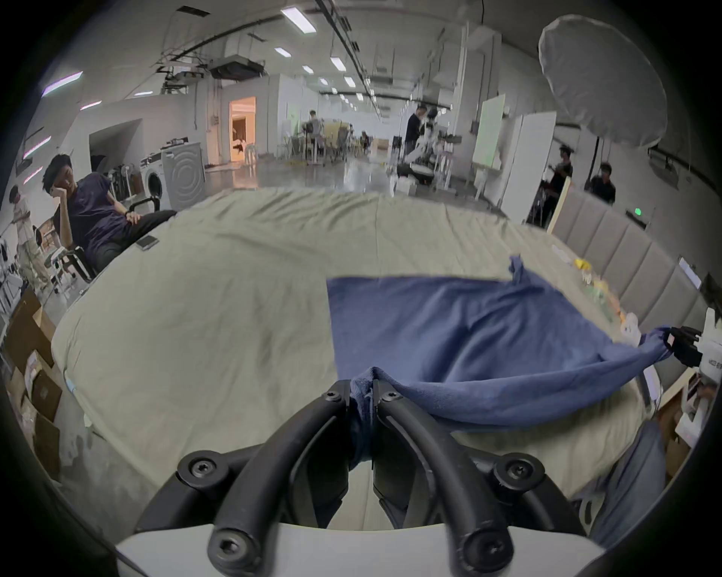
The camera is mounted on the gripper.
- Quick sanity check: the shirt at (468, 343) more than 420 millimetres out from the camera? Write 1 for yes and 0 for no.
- 0
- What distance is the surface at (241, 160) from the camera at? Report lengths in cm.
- I'd estimate 535.9 centimetres.
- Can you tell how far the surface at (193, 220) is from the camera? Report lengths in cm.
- Maybe 61.7 centimetres.
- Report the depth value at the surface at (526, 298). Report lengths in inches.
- Its depth is about 16.0 inches.
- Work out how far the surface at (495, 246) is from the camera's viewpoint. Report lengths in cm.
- Close to 63.4 centimetres.
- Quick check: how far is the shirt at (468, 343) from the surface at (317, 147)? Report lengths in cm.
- My estimate is 580.8 centimetres.
